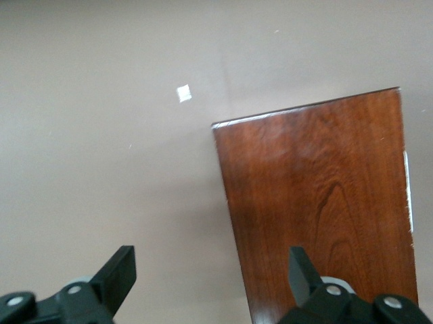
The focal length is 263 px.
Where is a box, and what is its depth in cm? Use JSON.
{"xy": [317, 203], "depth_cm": 37.4}
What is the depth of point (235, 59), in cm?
54.1
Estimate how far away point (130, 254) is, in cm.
14.7
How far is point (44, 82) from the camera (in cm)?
56.2
